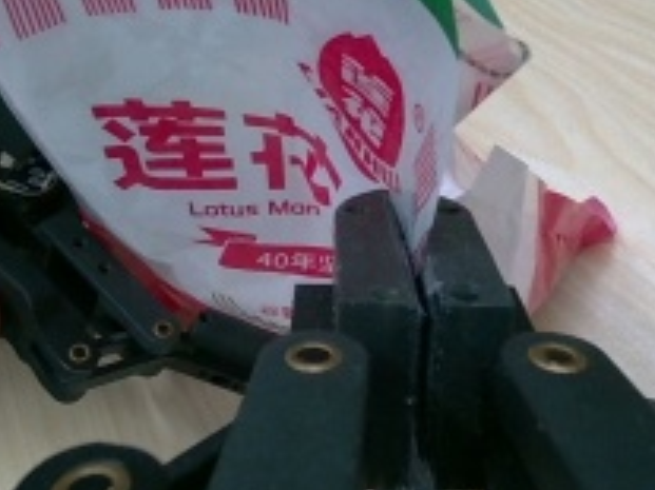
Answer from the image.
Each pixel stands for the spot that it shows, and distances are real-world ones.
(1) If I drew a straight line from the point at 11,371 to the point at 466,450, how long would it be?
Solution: around 0.229 metres
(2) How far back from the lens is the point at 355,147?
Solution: around 0.119 metres
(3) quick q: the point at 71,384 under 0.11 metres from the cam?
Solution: no
